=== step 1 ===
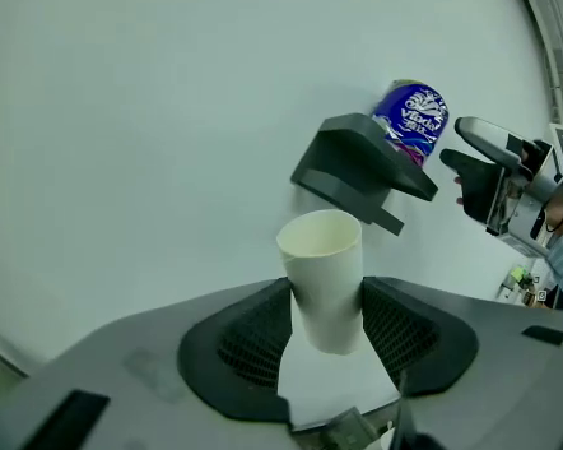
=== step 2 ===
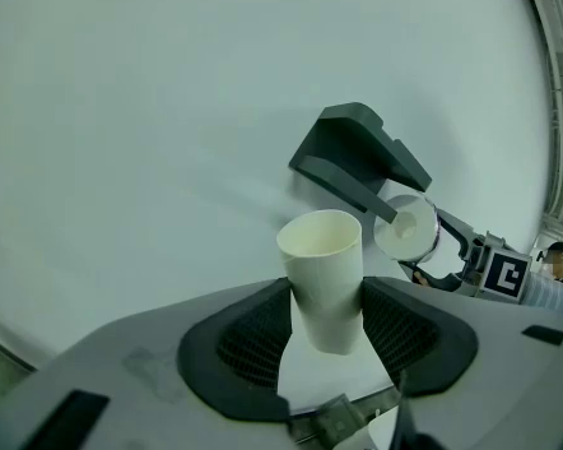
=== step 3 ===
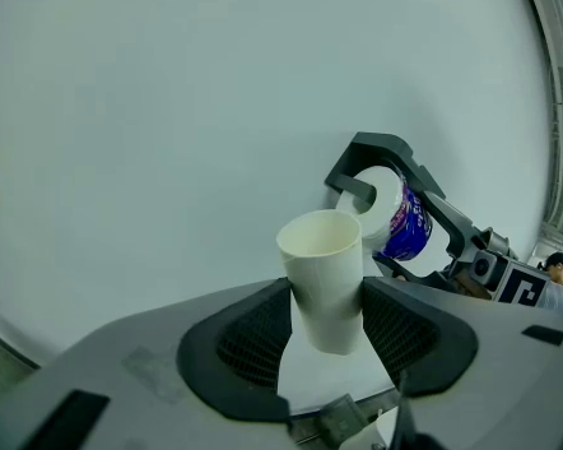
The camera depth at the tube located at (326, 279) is 8.6 centimetres.
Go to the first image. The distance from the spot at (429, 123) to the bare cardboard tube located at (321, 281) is 22.2 centimetres.
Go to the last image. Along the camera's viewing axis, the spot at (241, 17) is 16.0 centimetres out.
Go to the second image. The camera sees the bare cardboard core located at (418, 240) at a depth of 23.7 centimetres.
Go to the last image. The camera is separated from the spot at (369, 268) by 40.3 centimetres.
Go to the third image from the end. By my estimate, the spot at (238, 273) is 30.3 centimetres from the camera.
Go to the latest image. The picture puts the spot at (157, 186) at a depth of 24.5 centimetres.
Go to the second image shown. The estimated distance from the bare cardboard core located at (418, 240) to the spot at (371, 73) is 26.8 centimetres.
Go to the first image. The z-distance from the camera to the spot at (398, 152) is 17.0 centimetres.
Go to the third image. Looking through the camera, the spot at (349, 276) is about 8.7 centimetres away.
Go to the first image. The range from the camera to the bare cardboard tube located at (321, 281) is 8.6 centimetres.
